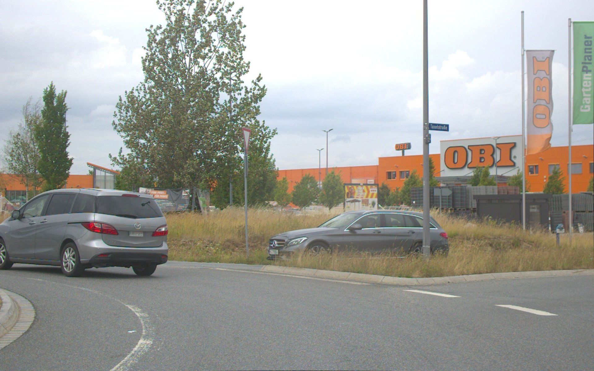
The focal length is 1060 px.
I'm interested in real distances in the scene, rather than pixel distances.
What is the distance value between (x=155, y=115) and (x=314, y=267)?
2249cm

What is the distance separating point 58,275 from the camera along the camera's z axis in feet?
66.1

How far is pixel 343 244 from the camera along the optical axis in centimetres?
2527

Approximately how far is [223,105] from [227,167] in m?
2.81

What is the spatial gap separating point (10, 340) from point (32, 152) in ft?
158

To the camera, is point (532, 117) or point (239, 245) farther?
point (532, 117)

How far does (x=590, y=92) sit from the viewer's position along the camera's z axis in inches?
1794

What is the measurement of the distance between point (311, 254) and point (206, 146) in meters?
23.3

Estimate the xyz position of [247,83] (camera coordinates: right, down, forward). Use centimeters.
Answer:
(-203, -416, 4516)

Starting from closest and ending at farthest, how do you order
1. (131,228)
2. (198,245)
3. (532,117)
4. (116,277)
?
(131,228), (116,277), (198,245), (532,117)

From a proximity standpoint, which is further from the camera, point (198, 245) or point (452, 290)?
point (198, 245)

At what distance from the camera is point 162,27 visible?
44.9 meters

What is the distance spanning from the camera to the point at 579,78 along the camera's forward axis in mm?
45562

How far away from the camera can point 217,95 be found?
150 feet

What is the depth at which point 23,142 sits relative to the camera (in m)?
57.3

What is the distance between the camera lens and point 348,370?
922 cm

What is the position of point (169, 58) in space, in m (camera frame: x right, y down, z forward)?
(-5.53, -5.38, 46.45)

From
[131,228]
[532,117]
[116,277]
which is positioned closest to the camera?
[131,228]

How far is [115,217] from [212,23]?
27.2m

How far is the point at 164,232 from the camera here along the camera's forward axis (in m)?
18.8

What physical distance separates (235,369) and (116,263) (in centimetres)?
944

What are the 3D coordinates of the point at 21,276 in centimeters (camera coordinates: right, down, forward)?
(-506, 175, 1962)
